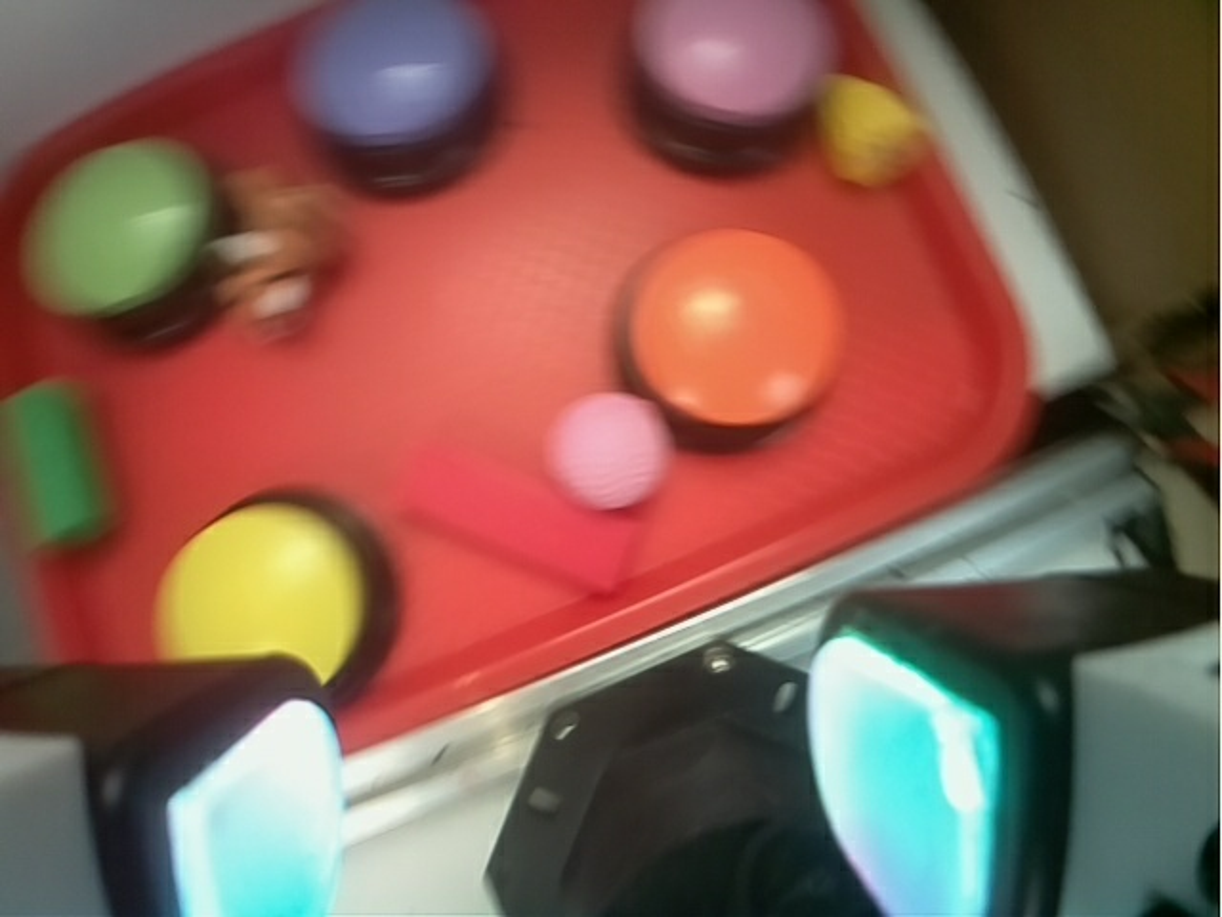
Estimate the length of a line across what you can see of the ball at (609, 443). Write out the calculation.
Physical size ≈ 4.3 cm
Endpoints: (609, 394), (609, 511)
Size in pixels = 511 - 394 = 117 px
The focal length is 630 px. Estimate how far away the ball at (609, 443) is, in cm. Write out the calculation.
Distance = focal length · physical size / size in pixels = 630 · 4.3 / 117 = 23.2 cm
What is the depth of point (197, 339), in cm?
26.3
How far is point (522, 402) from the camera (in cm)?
25.9
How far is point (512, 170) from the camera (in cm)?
27.2
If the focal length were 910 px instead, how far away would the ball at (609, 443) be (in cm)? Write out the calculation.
Distance = focal length · physical size / size in pixels = 910 · 4.3 / 117 = 33.4 cm
